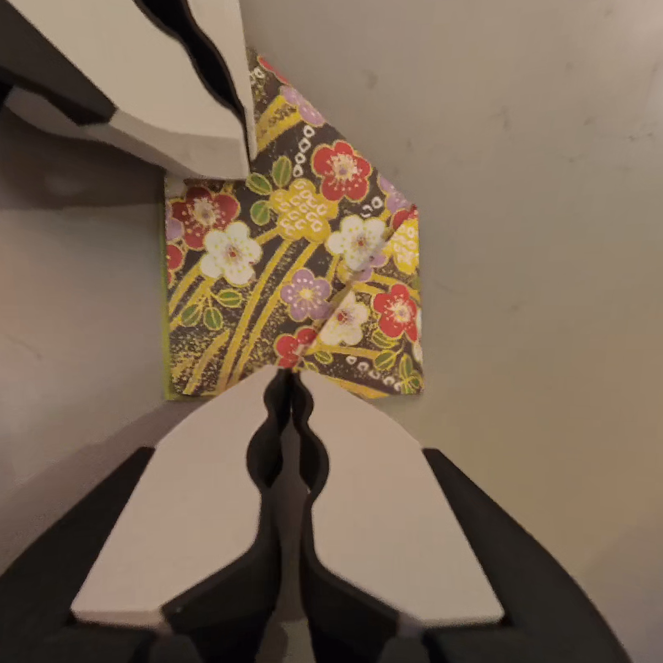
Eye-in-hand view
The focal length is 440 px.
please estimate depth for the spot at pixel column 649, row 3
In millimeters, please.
It's about 243 millimeters away.
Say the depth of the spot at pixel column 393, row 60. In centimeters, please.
Roughly 19.1 centimeters.
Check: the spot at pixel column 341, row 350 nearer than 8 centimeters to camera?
No.
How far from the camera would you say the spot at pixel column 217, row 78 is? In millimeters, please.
Approximately 132 millimeters.
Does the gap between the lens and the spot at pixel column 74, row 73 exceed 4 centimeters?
Yes.
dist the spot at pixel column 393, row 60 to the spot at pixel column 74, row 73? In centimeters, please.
I get 13.0 centimeters.
